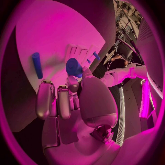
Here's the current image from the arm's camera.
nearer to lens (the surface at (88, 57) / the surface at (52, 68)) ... the surface at (52, 68)
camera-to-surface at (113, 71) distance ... 326 millimetres
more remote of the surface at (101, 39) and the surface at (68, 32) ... the surface at (101, 39)
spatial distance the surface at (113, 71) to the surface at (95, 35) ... 288 millimetres
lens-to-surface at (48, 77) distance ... 123 millimetres
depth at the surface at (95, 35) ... 146 millimetres
